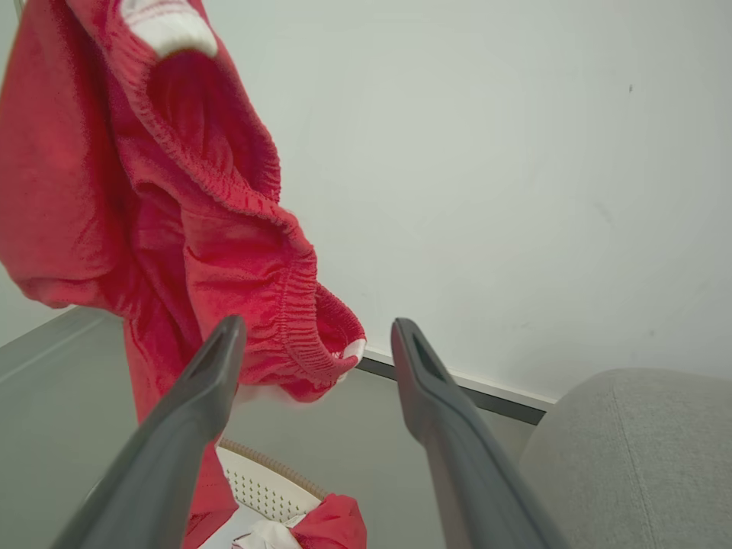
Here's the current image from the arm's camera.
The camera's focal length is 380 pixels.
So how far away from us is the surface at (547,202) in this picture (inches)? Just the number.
23.5

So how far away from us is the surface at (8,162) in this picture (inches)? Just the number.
4.7

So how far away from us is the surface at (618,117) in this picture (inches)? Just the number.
20.9

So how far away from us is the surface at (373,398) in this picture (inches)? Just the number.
30.7

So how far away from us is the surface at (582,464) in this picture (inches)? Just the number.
13.9

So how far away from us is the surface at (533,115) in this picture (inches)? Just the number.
22.1

